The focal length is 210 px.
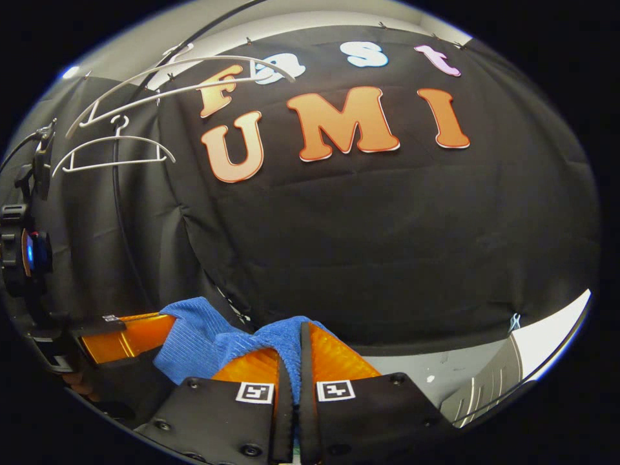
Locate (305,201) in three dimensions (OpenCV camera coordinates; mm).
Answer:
(-15, -130, 763)

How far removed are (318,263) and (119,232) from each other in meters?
0.84

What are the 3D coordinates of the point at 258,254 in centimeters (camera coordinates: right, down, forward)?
(-23.2, 11.0, 89.6)

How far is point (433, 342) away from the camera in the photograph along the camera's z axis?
0.86m

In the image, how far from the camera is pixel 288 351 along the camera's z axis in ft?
0.31

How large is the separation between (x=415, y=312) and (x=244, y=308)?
0.89 m

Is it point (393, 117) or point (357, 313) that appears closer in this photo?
point (393, 117)

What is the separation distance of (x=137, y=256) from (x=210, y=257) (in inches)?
15.28

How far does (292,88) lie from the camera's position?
24.22 inches

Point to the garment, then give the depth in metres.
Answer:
(199, 336), 0.133 metres

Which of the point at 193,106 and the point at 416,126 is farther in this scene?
the point at 193,106

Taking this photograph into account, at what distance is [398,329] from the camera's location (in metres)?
0.84

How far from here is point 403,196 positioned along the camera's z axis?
0.67 metres

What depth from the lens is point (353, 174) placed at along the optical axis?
688 millimetres

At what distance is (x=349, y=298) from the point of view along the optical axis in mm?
850

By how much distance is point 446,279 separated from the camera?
0.70 m

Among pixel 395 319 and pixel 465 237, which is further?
pixel 395 319

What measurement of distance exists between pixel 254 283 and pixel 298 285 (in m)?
0.24

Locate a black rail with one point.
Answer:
(191, 38)
